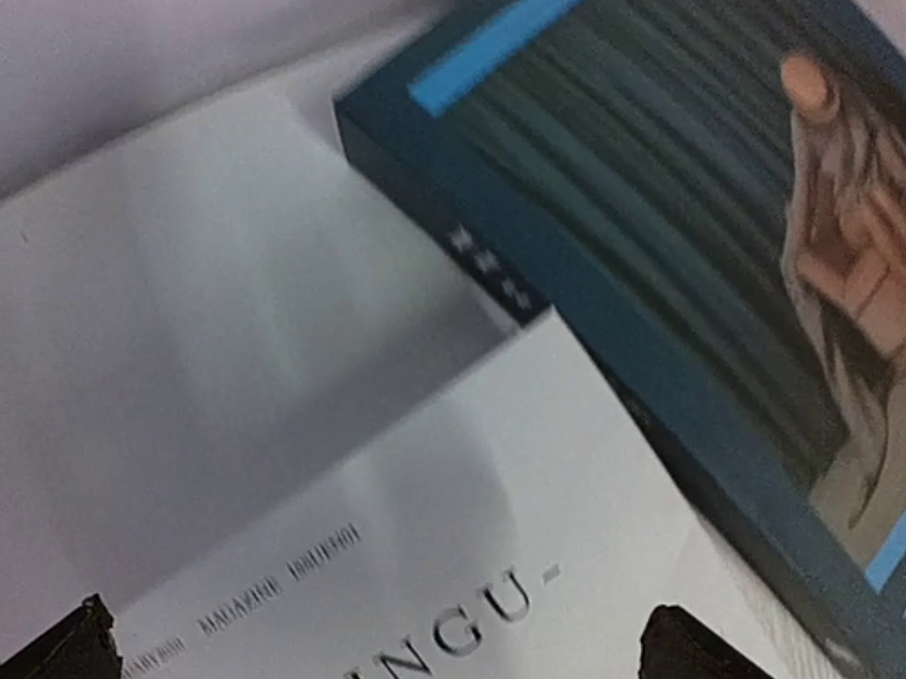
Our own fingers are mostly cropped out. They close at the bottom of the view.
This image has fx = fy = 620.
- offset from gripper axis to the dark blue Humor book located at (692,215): right: 85 millimeters, then up: 51 millimeters
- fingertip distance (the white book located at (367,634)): 54 millimeters
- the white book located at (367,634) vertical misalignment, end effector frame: down: 41 millimeters
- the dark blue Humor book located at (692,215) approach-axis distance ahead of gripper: 92 millimeters
